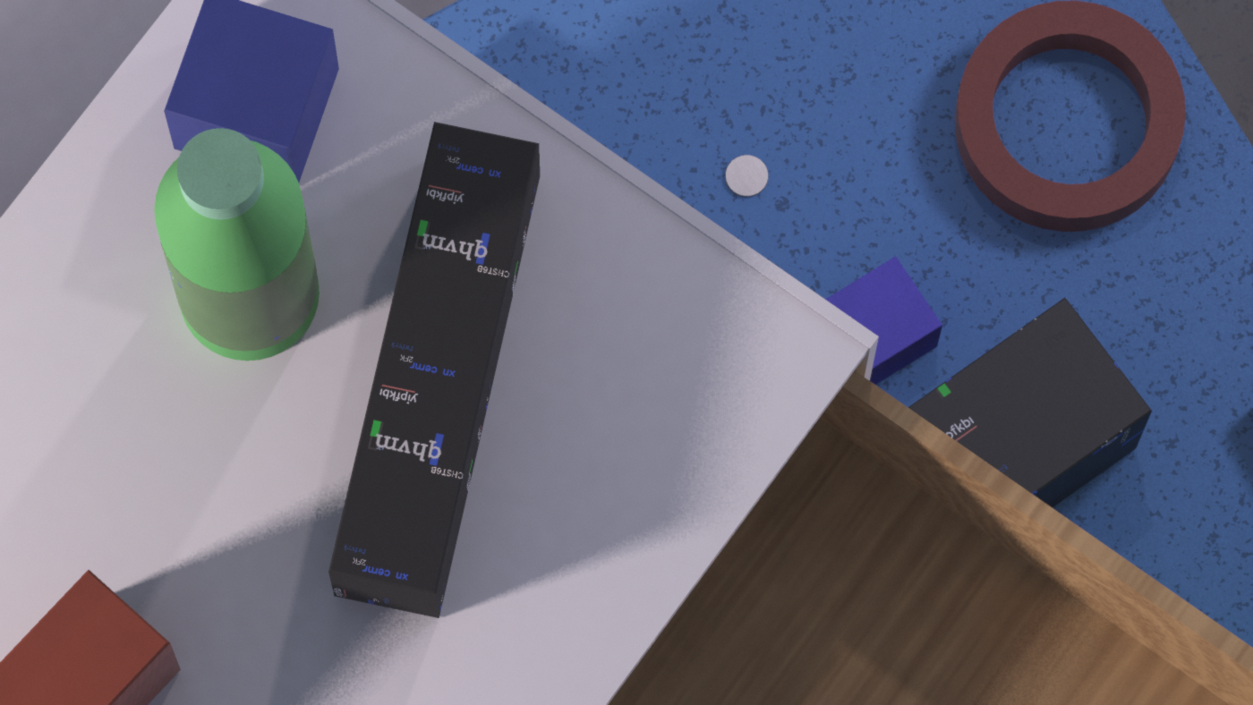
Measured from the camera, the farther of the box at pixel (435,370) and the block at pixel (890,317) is the block.
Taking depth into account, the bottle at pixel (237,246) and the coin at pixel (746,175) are sixty-eight centimetres apart.
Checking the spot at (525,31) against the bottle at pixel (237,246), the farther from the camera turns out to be the spot at (525,31).
